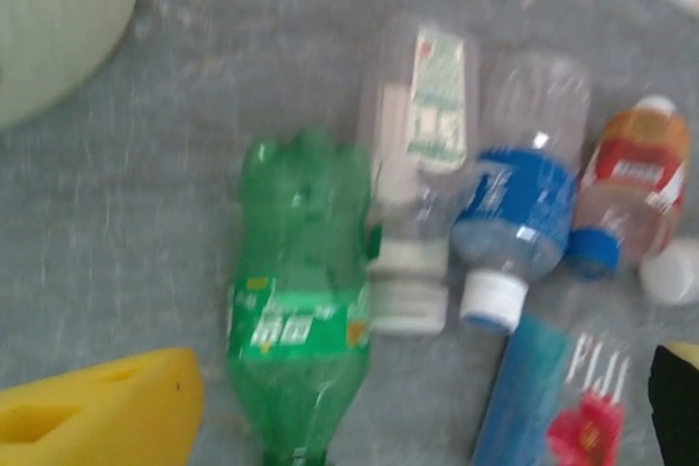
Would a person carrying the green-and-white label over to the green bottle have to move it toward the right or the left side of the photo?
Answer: Left
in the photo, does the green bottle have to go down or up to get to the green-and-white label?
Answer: Up
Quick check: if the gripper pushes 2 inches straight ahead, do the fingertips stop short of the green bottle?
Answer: Yes
